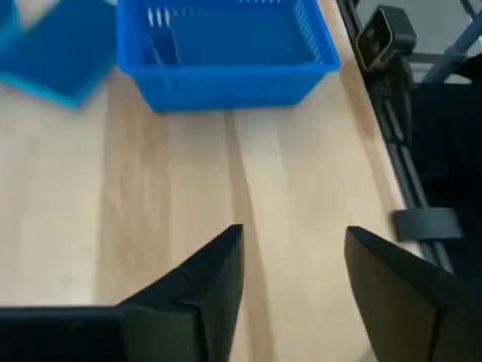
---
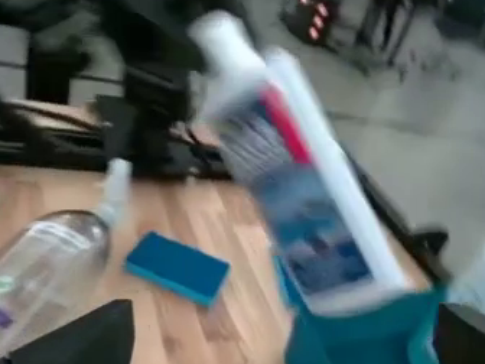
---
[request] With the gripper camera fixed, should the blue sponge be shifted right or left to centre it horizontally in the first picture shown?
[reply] right
